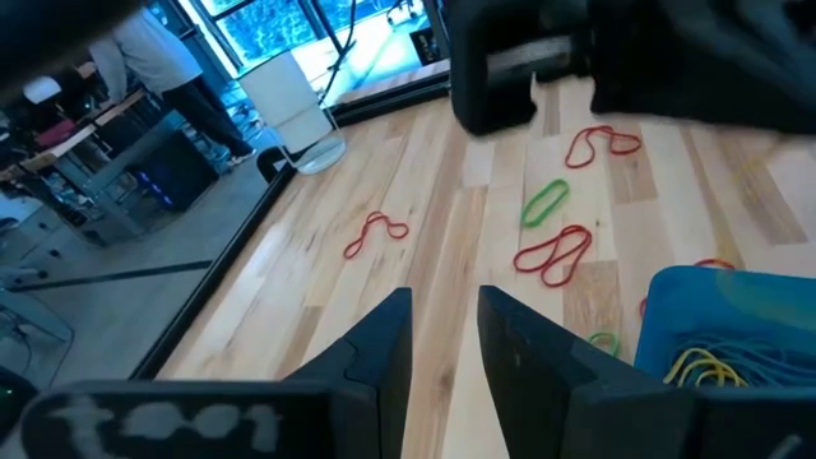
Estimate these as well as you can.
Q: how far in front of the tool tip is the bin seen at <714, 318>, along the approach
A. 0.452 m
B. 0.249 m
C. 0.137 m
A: C
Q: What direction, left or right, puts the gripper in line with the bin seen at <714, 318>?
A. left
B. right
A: B
